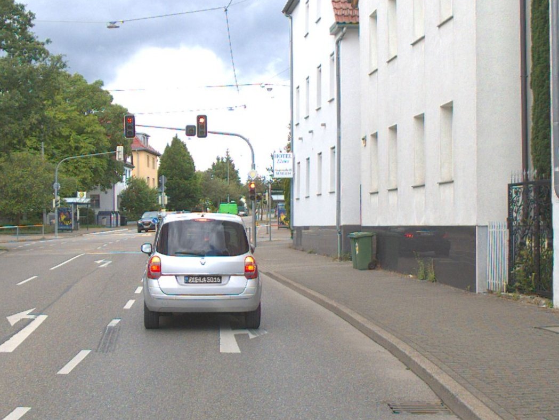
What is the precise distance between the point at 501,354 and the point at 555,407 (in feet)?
8.54

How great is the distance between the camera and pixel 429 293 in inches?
627

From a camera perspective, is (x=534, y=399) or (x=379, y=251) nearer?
(x=534, y=399)

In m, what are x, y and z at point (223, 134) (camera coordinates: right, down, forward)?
(-2.71, -3.49, 41.56)

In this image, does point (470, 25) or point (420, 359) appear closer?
point (420, 359)

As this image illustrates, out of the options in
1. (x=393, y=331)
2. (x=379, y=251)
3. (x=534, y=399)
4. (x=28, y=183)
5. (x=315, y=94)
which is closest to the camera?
(x=534, y=399)

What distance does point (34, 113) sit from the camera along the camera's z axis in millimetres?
42276

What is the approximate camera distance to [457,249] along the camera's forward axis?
55.6ft

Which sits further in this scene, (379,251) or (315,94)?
(315,94)

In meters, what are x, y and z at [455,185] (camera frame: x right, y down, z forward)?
(3.42, -0.46, 16.97)

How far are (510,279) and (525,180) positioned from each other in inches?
75.4

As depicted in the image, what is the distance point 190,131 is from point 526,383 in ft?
113

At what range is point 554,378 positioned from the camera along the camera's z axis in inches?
311

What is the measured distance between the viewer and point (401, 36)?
67.7ft

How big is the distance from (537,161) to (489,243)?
1607 mm

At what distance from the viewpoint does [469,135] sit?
16.2 m

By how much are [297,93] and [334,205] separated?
28.6 ft

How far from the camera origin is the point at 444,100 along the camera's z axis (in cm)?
1750

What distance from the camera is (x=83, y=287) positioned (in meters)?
18.6

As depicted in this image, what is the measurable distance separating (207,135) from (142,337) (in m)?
30.4

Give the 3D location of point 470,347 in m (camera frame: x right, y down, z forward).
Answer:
(2.14, 1.46, 9.75)

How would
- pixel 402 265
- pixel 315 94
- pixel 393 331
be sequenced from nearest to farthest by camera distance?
pixel 393 331
pixel 402 265
pixel 315 94

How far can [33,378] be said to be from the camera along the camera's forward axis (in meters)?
8.28
